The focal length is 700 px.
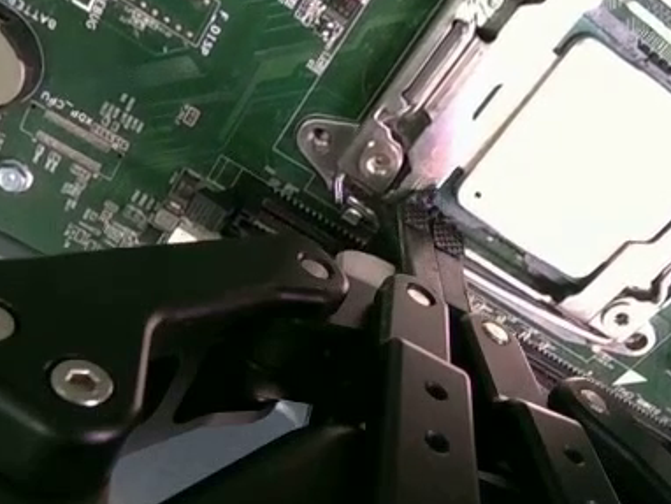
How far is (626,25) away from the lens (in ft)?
0.43

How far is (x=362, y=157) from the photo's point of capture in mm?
145

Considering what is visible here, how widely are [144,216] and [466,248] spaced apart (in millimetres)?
74

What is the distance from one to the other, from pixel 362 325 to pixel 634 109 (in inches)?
2.77

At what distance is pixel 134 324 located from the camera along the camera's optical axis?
85 mm

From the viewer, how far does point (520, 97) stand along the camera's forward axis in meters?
0.14

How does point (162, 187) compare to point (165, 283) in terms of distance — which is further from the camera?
point (162, 187)

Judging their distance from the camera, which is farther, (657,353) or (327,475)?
(657,353)

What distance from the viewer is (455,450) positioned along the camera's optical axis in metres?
0.08

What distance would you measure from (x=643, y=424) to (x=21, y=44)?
17.3 centimetres

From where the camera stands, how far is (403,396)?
0.09 m

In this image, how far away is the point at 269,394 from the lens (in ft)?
0.38

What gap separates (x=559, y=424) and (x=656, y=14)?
8.1cm

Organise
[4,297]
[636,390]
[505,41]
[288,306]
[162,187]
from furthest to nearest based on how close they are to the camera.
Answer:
[636,390], [162,187], [505,41], [288,306], [4,297]

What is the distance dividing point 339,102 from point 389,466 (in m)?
0.09

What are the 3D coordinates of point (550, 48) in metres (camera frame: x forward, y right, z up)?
(0.130, 0.040, 0.038)

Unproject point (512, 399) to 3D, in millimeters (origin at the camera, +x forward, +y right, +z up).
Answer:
(104, 27, -22)

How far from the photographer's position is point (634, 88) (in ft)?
0.44

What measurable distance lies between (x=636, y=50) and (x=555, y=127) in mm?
21

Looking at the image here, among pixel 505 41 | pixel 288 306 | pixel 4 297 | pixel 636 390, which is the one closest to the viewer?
pixel 4 297

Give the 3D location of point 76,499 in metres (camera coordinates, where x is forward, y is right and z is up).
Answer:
(0.072, -0.027, -0.026)

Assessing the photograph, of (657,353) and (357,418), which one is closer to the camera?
(357,418)

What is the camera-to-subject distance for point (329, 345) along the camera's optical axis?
0.372ft
